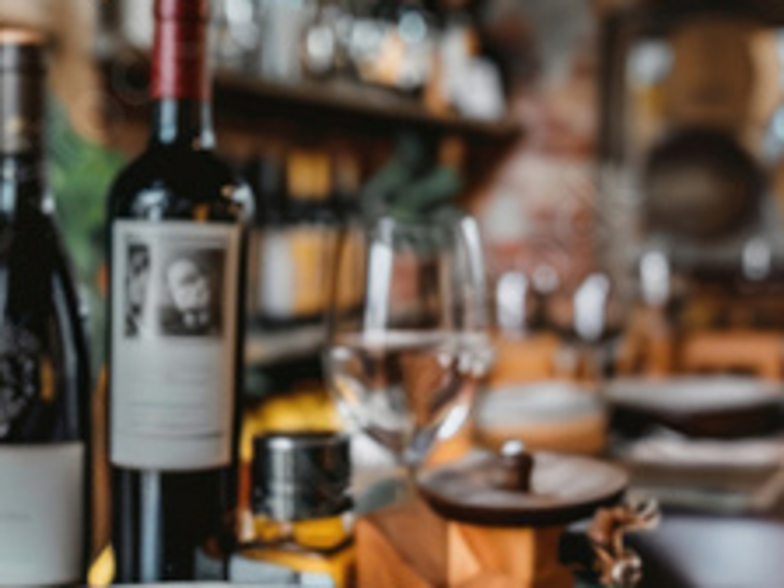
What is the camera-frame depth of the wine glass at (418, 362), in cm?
91.9
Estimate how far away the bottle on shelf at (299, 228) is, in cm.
268.4
